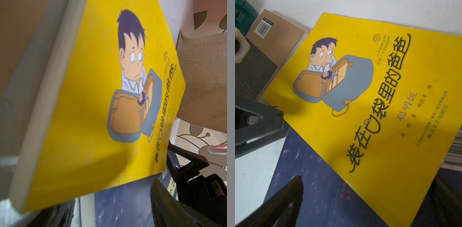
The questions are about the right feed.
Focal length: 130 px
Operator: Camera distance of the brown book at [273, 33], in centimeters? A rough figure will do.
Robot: In camera coordinates, the brown book at [273, 33] has a depth of 24 centimeters.
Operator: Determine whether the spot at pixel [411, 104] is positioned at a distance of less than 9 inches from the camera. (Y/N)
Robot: Y.
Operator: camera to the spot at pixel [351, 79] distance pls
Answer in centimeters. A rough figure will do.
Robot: The distance from the camera to the spot at pixel [351, 79] is 14 centimeters.
